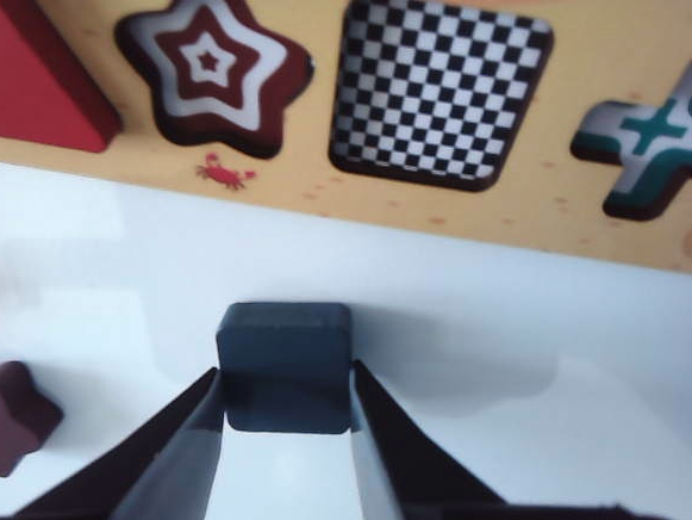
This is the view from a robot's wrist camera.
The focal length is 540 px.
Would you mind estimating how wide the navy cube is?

Approximately 3.0 centimetres.

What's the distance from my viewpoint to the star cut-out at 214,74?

Approximately 10.5 centimetres.

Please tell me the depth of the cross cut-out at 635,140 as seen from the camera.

Approximately 10.4 centimetres.

